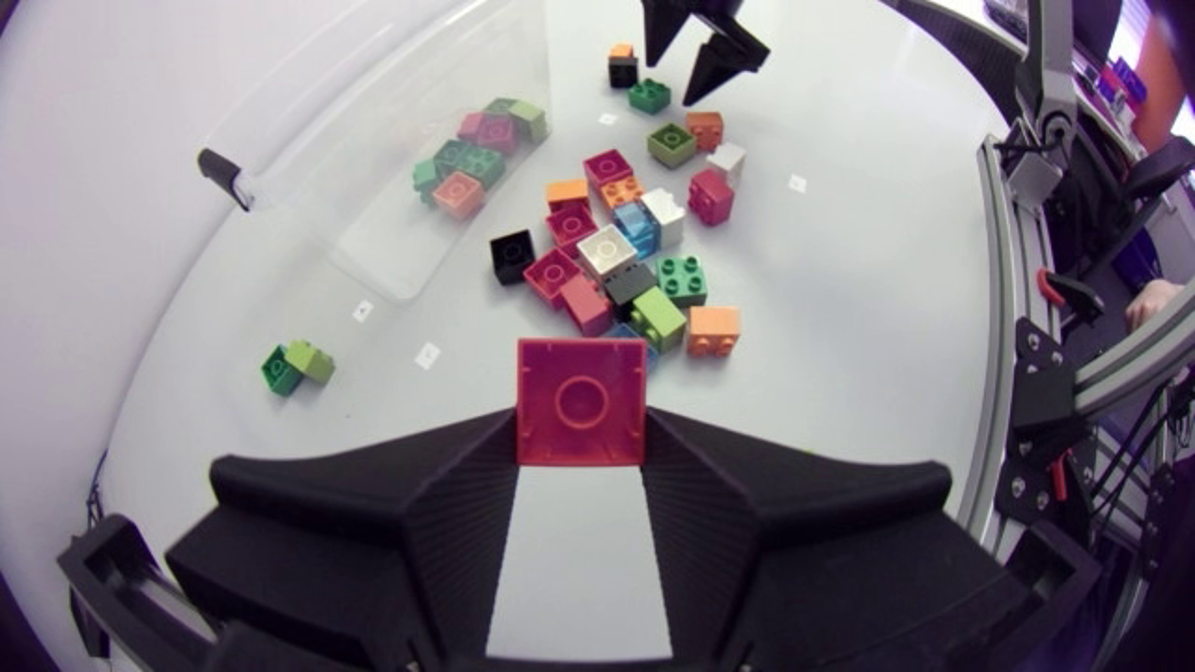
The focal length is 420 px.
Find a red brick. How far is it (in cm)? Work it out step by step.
Location: (581, 396)
Opposite edges: (516, 402), (645, 402)
Span in pixels = 645 - 516 = 129 px
Actual span ≈ 3.2 cm
Distance = focal length · actual span / span in pixels = 420 · 3.2 / 129 = 10.4 cm
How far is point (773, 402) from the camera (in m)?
0.25
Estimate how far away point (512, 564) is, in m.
0.23
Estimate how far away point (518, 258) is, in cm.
30.6
